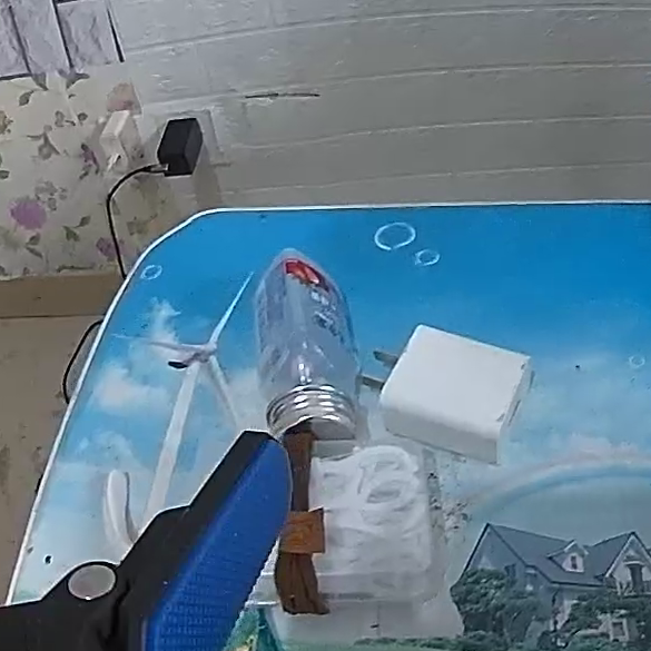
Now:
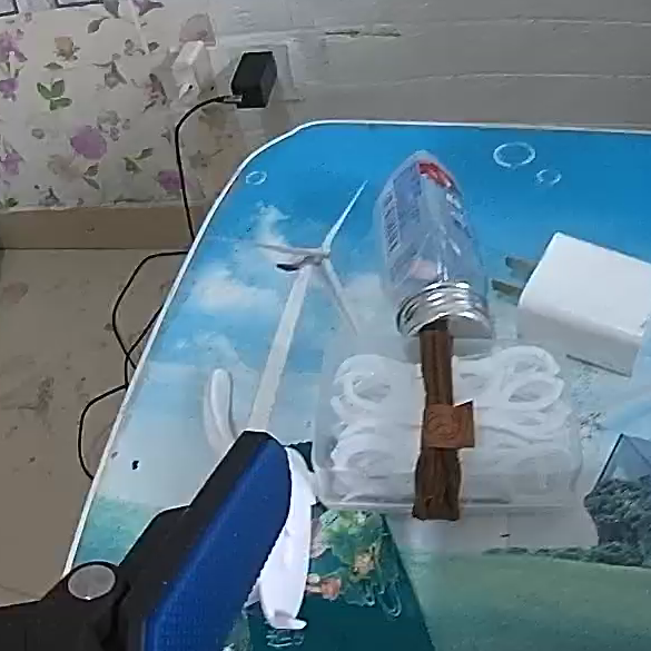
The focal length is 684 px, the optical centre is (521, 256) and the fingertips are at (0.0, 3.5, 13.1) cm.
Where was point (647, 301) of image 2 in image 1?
[505, 392]
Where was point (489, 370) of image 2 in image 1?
[349, 470]
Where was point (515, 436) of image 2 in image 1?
[372, 536]
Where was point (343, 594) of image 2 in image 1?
out of view
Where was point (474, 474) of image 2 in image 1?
[333, 574]
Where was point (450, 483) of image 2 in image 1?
[308, 584]
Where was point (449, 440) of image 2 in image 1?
[301, 545]
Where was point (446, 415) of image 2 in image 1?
[299, 522]
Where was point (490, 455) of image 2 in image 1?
[348, 555]
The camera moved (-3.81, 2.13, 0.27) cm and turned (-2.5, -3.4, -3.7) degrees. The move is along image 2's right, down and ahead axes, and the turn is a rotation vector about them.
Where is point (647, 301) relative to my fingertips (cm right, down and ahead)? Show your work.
In image 1: (505, 392)
Lens distortion: small
Corrected for the turn = (505, 392) rotated by (2.5, 3.4, 3.7) degrees = (538, 361)
Parallax in x = 538 - 647 = -109 px
Pixels from centre = 538 - 521 = 17 px
Depth = (focal length × move right - pixels from centre × move ahead) / parallax = (684 × (-3.81) - 17 × 0.27) / (-109) = (-2606.04 - 4.59) / (-109) = -2610.63 / (-109) = 24.0 cm
Right of the camera = (x - centre x) × depth / focal length = (647 - 521) × 24.0 / 684 = 4.4 cm
Down from the camera = (y - centre y) × depth / focal length = (301 - 256) × 24.0 / 684 = 1.6 cm
Offset = (right, down, depth) - fingertips = (4.4, 1.6, 24.0) - (0.0, 3.5, 13.1) = (4.4, -1.9, 10.9) cm
Between the fingers? no
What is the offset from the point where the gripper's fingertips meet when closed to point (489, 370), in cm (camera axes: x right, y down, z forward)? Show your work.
In image 1: (349, 470)
Lens distortion: too large to triangulate
Depth ≈ 21.1 cm
Right of the camera = (x - centre x) × depth / focal length = (489 - 521) × 21.1 / 684 = -1.0 cm
Down from the camera = (y - centre y) × depth / focal length = (370 - 256) × 21.1 / 684 = 3.5 cm
Offset = (right, down, depth) - fingertips = (-1.0, 3.5, 21.1) - (0.0, 3.5, 13.1) = (-1.0, 0.0, 8.0) cm
Between the fingers? no
